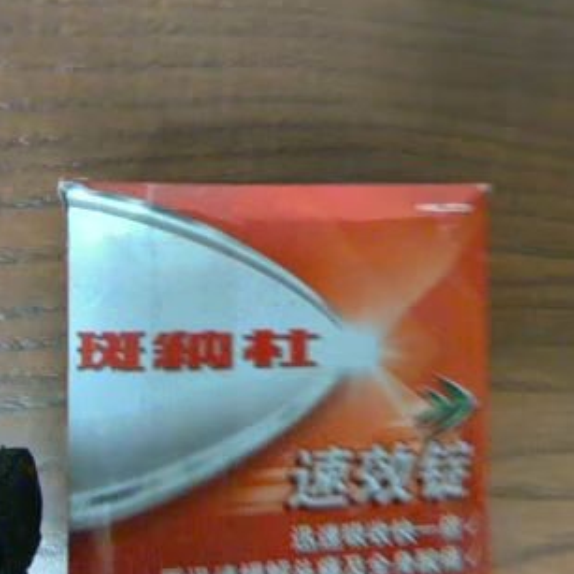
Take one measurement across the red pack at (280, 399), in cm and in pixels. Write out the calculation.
Physical span: about 6.5 cm
Edges: (70, 402), (485, 398)
Span in the image = sqrt((485 - 70)^2 + (402 - 398)^2) = 415 px
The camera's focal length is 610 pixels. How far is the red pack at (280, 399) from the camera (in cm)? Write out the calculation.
Distance = focal length * physical span / span in the image = 610 * 6.5 / 415 = 9.6 cm
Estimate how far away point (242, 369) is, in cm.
9.2
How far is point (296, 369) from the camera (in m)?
0.094
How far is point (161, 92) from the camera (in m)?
0.126
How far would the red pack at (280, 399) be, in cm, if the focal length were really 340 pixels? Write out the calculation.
Distance = focal length * physical span / span in the image = 340 * 6.5 / 415 = 5.3 cm
